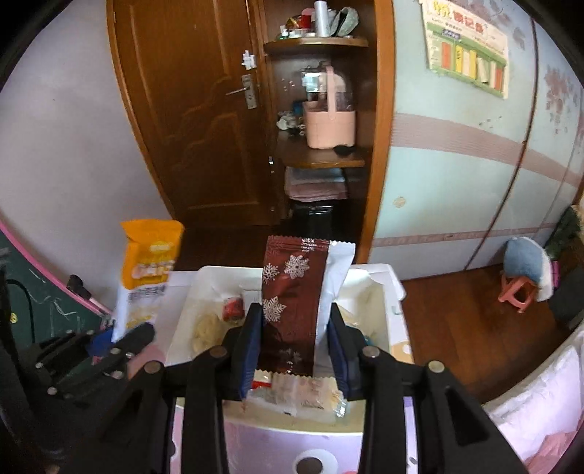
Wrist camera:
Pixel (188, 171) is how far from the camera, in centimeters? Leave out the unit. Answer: 128.3
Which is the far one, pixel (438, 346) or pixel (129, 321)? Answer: pixel (438, 346)
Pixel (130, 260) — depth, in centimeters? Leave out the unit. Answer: 11.4
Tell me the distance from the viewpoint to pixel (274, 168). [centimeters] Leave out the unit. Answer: 128.1
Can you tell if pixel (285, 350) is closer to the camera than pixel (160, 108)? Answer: Yes.
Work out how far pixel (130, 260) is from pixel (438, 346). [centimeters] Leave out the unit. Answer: 125.3
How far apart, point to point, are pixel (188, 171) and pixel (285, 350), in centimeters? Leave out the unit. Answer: 147.5
